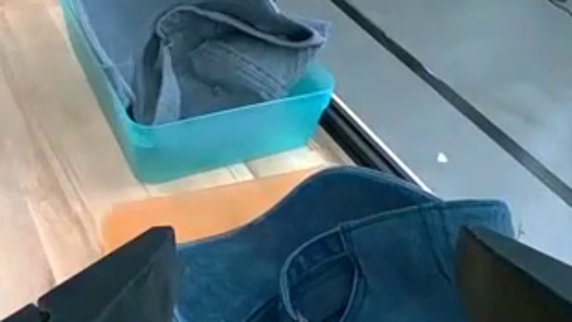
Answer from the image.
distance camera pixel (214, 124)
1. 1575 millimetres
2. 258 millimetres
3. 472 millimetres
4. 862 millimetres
3
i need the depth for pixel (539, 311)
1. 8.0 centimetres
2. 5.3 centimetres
1
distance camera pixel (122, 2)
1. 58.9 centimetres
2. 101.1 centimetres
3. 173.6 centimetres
1
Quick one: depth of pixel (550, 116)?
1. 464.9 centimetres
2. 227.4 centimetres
2
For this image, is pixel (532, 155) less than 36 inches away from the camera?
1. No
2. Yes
1
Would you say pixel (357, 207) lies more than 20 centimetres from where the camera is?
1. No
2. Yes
2
